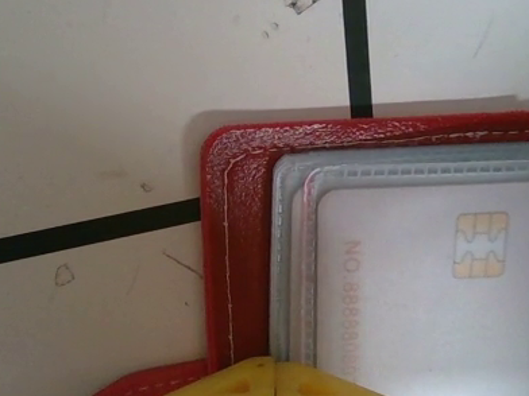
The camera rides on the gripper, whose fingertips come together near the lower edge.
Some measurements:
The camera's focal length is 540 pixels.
(1) Looking at this frame, should the TCP go left to align with the pale whitish credit card seen at (474, 284)? True or false?
Solution: false
(2) How far is the pale whitish credit card seen at (474, 284) from me, looking through this camera? No need to be exact. Spell it out.
Solution: nine centimetres
(3) Vertically, in the tool's frame, how far is it from the tool tip's line to the pale whitish credit card seen at (474, 284)? No need to be exact. Spell it out.
Solution: up two centimetres
